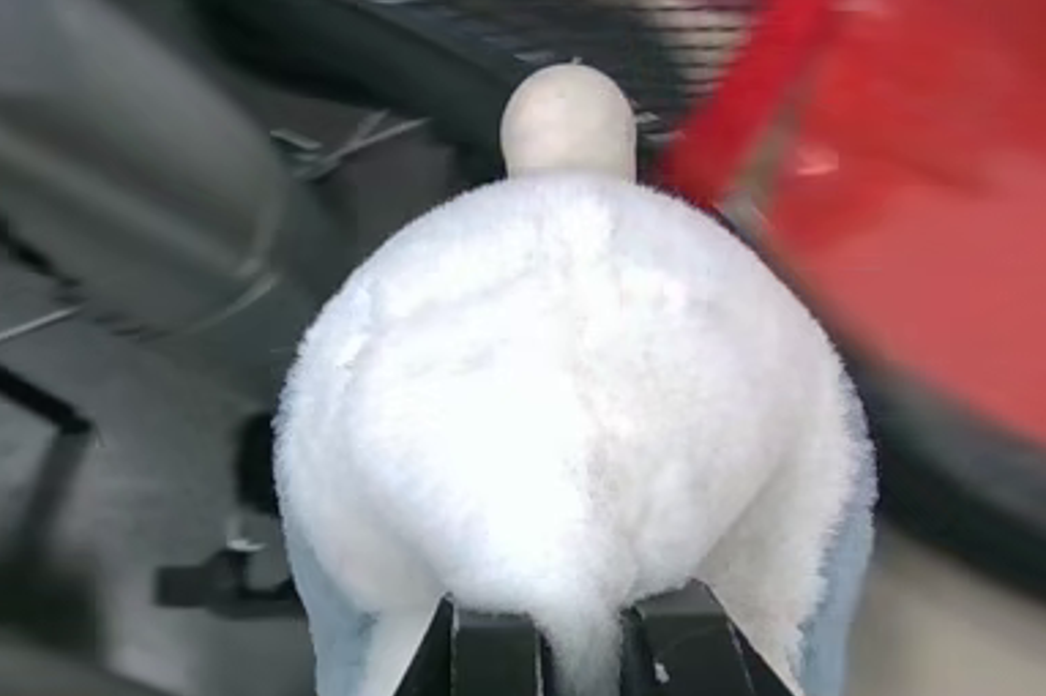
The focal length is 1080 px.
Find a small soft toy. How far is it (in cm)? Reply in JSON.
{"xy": [563, 408], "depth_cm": 8.6}
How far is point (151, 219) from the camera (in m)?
0.403
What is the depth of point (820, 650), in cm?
10.1
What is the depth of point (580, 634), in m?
0.082
